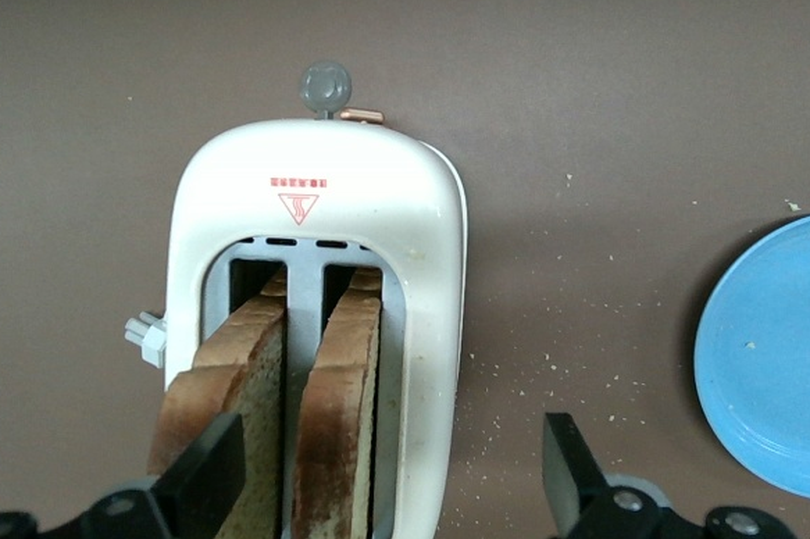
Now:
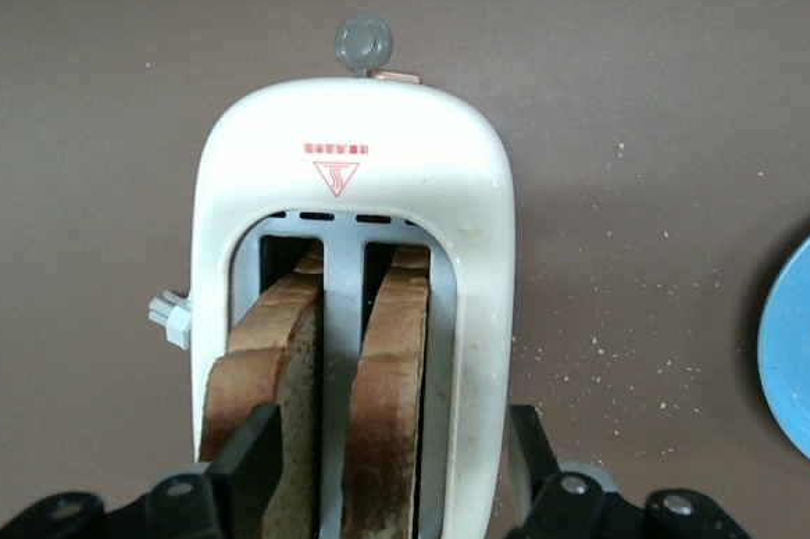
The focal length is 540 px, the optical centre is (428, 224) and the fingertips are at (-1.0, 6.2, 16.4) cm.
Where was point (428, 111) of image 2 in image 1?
[380, 150]
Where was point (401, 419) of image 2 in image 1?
[345, 422]
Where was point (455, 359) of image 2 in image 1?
[403, 370]
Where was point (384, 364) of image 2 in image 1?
[332, 374]
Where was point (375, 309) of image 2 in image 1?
[329, 326]
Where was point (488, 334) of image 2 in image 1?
[433, 346]
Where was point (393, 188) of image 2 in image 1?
[349, 217]
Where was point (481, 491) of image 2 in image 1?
[429, 490]
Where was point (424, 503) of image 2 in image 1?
[378, 502]
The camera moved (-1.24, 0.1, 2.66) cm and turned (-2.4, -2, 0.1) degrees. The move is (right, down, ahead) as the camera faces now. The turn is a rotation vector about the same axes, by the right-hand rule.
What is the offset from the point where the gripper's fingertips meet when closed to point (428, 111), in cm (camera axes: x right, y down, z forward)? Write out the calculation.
Match in image 1: (380, 150)
Lens distortion: small
Without the rotation = (380, 150) rotated by (2.4, 2, -0.1) degrees = (399, 127)
Shift in x = 399 − 428 = -29 px
Pixels from centre = 399 − 428 = -29 px
Depth = (focal length × move right − pixels from centre × move ahead) ÷ shift = (540 × (-1.24) − (-29) × 2.66) ÷ (-29) = (-669.6 − (-77.14)) ÷ (-29) = -592.46 ÷ (-29) = 20.4 cm
Right of the camera = (x − centre x) × depth ÷ focal length = (428 − 428) × 20.4 ÷ 540 = 0.0 cm
Down from the camera = (y − centre y) × depth ÷ focal length = (111 − 224) × 20.4 ÷ 540 = -4.3 cm
Offset = (right, down, depth) − fingertips = (0.0, -4.3, 20.4) − (-1.0, 6.2, 16.4) = (1.0, -10.5, 4.0) cm
Is that point where the fingertips would close? no
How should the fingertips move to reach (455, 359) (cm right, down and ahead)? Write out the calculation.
Match in image 1: (403, 370)
Lens distortion: small
Without the rotation = (403, 370) rotated by (2.4, 2, -0.1) degrees = (422, 346)
Shift in x = 422 − 455 = -33 px
Pixels from centre = 422 − 428 = -6 px
Depth = (focal length × move right − pixels from centre × move ahead) ÷ shift = (540 × (-1.24) − (-6) × 2.66) ÷ (-33) = (-669.6 − (-15.96)) ÷ (-33) = -653.64 ÷ (-33) = 19.8 cm
Right of the camera = (x − centre x) × depth ÷ focal length = (455 − 428) × 19.8 ÷ 540 = 1.0 cm
Down from the camera = (y − centre y) × depth ÷ focal length = (359 − 224) × 19.8 ÷ 540 = 5.0 cm
Offset = (right, down, depth) − fingertips = (1.0, 5.0, 19.8) − (-1.0, 6.2, 16.4) = (2.0, -1.2, 3.4) cm
Is that point where the fingertips would close? no
